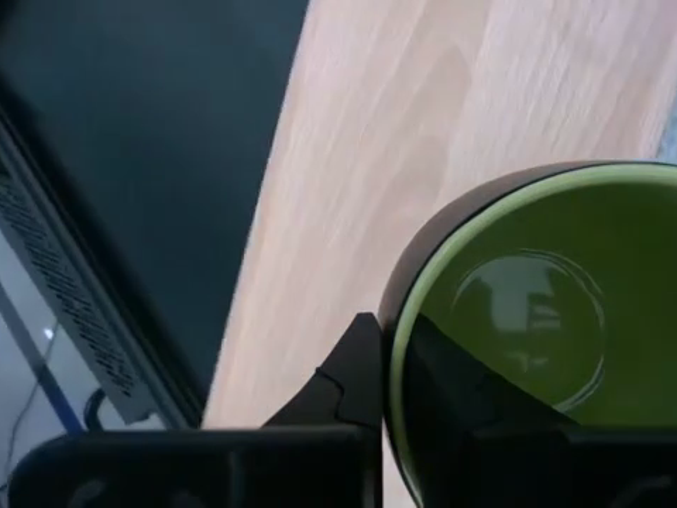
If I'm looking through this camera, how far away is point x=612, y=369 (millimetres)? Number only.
137
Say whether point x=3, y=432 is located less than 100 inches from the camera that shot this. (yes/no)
yes
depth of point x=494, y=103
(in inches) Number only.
9.4
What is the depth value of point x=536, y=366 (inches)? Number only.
5.7
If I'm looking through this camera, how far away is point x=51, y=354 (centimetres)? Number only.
164.1
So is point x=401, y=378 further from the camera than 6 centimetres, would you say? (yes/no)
yes
